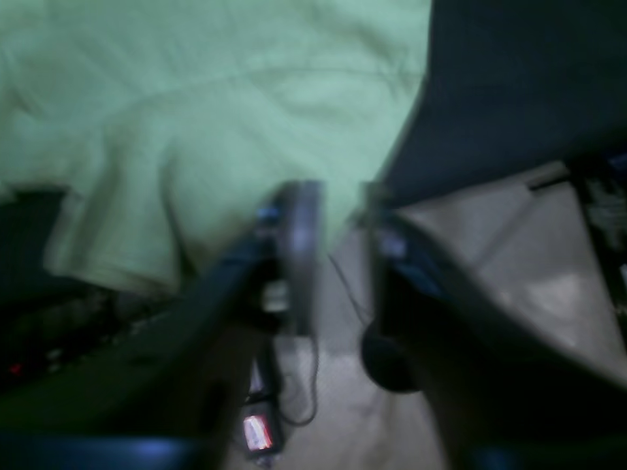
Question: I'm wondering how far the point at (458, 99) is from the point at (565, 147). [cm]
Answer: Around 7.2 centimeters, point to point.

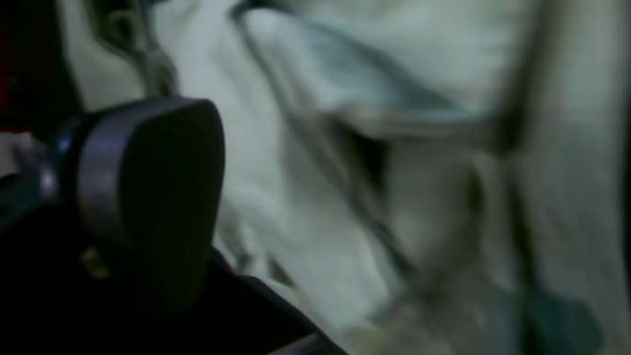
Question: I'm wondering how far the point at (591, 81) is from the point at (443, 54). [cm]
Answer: Around 4.0 centimeters, point to point.

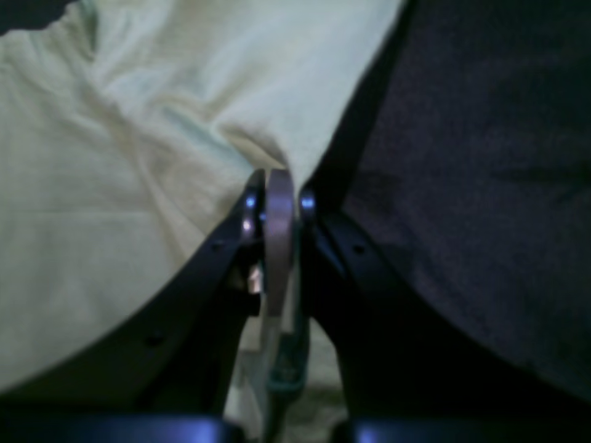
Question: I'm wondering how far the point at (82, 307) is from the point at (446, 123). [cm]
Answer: Around 23.3 centimeters, point to point.

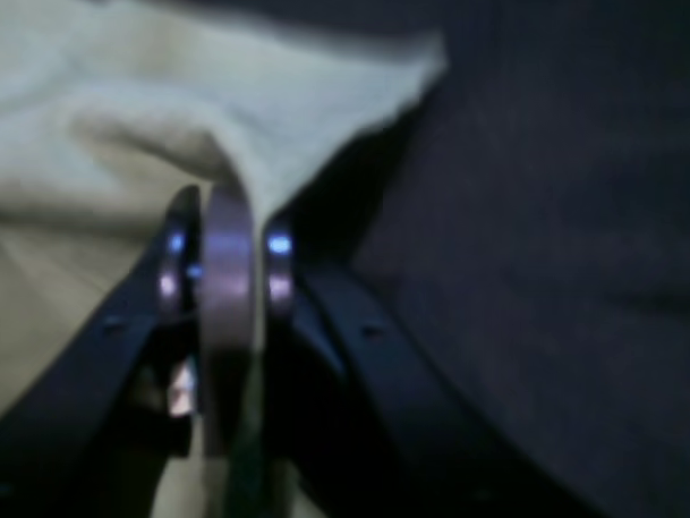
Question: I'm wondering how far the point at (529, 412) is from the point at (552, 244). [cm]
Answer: Around 5.5 centimeters, point to point.

